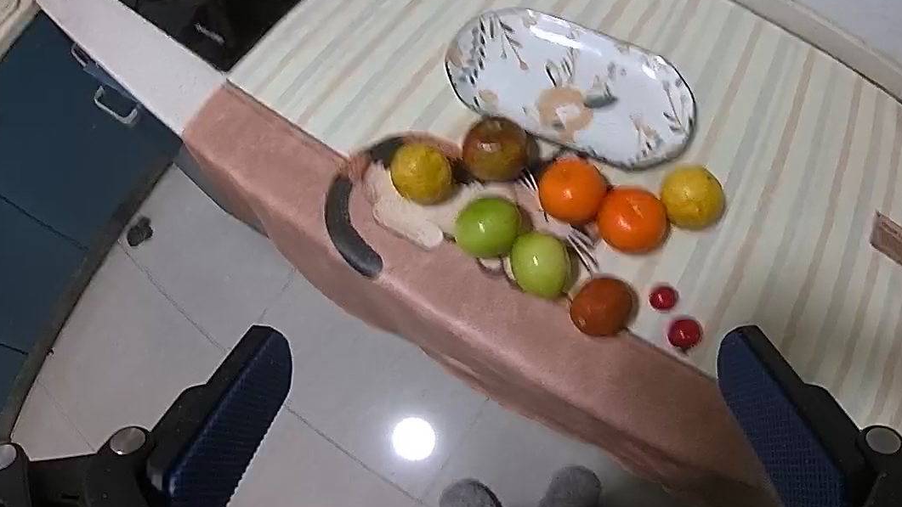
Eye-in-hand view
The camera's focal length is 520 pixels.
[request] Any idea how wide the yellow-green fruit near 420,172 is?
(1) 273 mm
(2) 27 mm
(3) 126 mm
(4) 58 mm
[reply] 4
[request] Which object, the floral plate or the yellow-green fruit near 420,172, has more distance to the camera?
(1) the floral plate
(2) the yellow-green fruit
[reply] 1
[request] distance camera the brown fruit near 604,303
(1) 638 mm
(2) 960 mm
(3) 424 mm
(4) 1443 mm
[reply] 3
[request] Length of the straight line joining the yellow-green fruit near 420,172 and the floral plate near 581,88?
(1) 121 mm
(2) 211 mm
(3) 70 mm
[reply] 2
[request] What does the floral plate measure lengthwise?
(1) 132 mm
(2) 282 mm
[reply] 2
